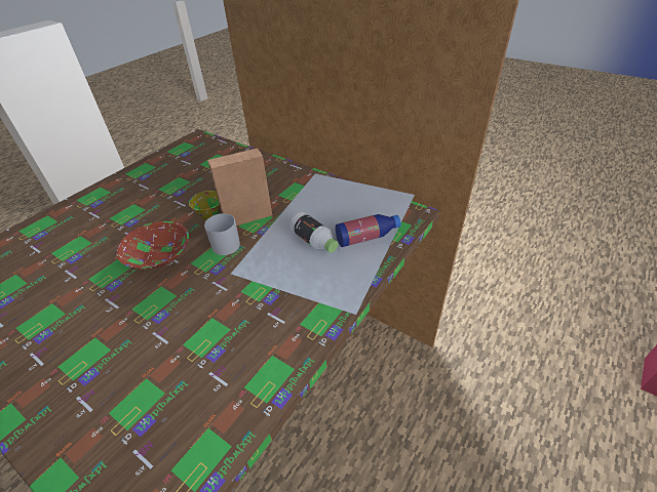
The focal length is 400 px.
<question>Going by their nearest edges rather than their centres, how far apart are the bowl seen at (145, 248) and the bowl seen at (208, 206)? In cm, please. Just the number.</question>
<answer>5.7</answer>
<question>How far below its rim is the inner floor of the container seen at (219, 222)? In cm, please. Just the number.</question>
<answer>6.3</answer>
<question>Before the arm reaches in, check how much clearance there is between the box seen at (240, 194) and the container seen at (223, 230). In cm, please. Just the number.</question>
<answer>3.1</answer>
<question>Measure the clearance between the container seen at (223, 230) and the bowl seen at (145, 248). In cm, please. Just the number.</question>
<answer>4.3</answer>
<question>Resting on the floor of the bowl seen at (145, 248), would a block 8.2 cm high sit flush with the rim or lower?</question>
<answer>no</answer>
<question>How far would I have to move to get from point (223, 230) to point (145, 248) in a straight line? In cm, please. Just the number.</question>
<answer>18.7</answer>
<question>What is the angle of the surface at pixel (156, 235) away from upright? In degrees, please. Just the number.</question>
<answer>49</answer>
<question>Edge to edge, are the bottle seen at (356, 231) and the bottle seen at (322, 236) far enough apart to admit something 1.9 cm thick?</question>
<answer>no</answer>
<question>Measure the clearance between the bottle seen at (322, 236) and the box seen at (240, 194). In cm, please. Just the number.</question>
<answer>9.9</answer>
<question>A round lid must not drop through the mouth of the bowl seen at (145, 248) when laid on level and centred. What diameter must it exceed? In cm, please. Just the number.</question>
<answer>15.0</answer>
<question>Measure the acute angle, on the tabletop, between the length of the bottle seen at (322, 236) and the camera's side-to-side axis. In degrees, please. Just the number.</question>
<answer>48</answer>
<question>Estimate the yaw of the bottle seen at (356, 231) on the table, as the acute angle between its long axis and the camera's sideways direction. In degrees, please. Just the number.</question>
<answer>19</answer>
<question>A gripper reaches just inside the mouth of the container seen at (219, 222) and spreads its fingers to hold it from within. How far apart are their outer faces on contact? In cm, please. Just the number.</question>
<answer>6.6</answer>
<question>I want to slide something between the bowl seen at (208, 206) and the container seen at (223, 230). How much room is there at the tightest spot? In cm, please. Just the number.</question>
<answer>6.7</answer>
